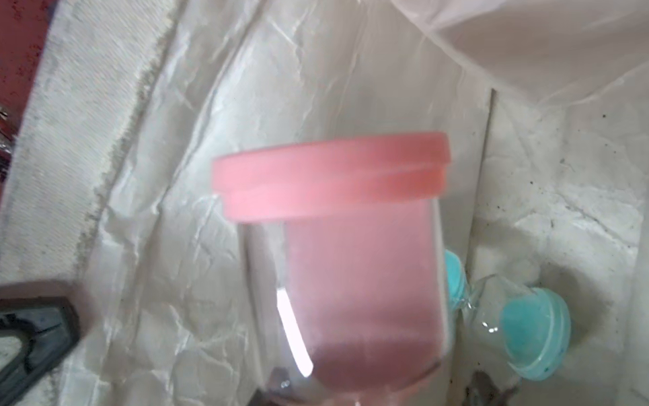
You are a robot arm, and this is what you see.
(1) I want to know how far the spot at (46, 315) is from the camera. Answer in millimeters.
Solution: Its depth is about 166 mm.
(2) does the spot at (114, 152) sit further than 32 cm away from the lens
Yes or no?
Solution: no
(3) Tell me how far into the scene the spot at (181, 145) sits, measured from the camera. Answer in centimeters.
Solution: Its depth is about 16.2 cm.
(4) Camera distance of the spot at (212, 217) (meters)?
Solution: The depth is 0.186 m.
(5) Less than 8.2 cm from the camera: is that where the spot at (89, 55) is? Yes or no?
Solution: no
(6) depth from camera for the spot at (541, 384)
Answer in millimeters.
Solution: The spot at (541, 384) sits about 240 mm away.
